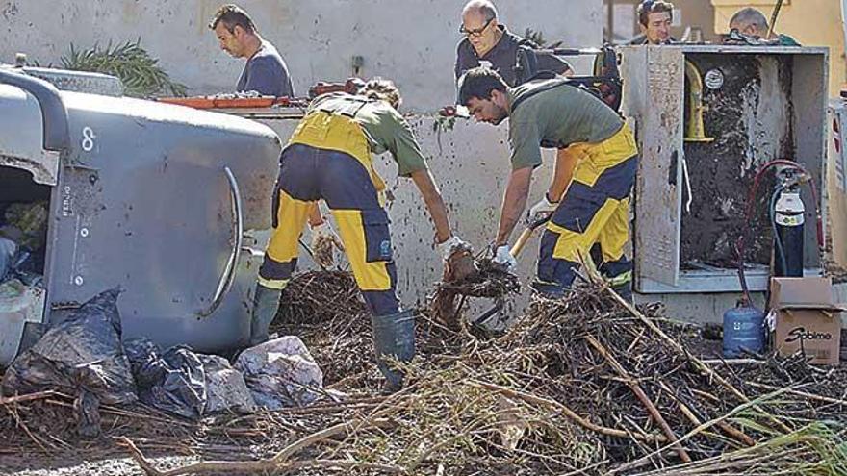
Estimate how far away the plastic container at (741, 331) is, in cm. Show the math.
Opposite edges: (739, 304), (739, 357)
Physical size ≈ 26.1 cm
Apparent size = 357 - 304 = 53 px
Focal length ≈ 1370 px
Distance from the camera = focal length · physical size / apparent size = 1370 · 26.1 / 53 = 674.7 cm
